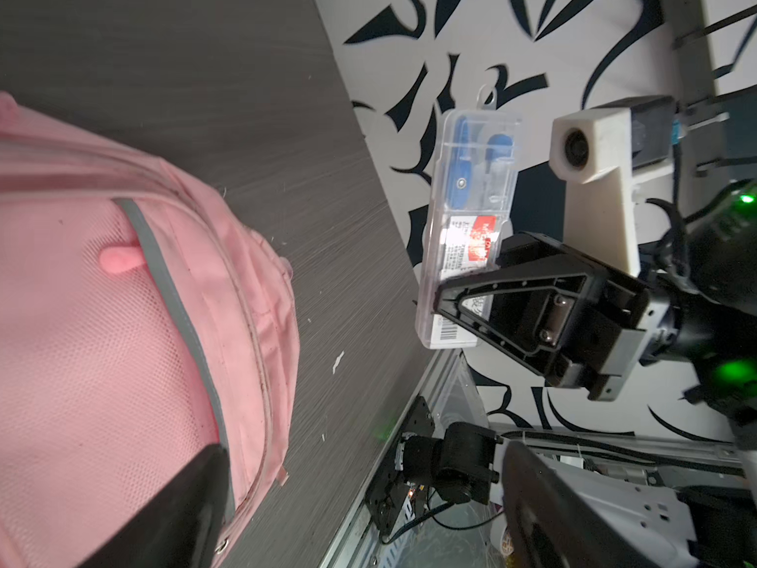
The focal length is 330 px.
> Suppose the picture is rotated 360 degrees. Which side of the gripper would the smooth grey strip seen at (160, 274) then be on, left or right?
left
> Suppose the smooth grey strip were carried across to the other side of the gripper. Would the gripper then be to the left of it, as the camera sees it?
yes
